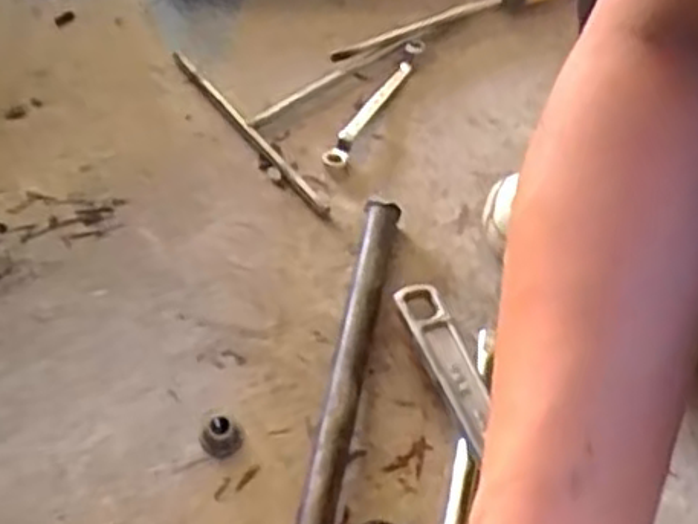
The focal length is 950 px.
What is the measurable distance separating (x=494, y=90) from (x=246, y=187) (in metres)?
0.209

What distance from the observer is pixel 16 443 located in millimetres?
570

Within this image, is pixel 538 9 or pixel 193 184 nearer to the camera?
pixel 193 184

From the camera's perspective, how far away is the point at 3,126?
27.65 inches

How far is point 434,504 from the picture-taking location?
21.62 inches

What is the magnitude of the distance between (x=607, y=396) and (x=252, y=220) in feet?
1.259

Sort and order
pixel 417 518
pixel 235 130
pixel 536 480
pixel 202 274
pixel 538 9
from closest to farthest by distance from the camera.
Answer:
1. pixel 536 480
2. pixel 417 518
3. pixel 202 274
4. pixel 235 130
5. pixel 538 9

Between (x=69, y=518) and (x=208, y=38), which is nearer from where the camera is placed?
(x=69, y=518)

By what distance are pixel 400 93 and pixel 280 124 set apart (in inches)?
3.82

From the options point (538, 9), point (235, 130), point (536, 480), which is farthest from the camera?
point (538, 9)

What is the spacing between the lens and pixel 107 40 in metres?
0.745

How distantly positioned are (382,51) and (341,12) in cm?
5.2

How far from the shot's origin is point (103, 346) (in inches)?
23.93

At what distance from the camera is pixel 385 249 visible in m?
0.632

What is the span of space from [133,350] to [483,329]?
0.221 metres

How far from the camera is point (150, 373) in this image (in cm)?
59.9

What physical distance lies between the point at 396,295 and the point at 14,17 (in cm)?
39.2

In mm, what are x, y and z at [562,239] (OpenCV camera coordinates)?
(74, -8, 326)

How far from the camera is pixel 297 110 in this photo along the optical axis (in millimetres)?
720

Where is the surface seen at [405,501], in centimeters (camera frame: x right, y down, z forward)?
(3.3, 13.8, 55.3)

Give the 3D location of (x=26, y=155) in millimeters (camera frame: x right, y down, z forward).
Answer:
(-226, -76, 684)

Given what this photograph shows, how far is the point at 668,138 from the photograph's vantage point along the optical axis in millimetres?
323

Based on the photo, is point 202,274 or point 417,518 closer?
point 417,518
